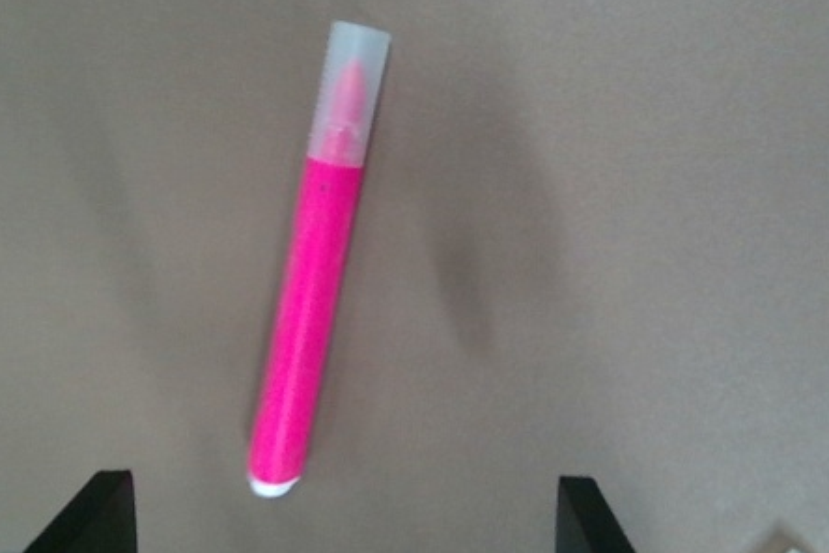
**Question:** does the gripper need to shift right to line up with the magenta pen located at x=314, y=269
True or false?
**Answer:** False.

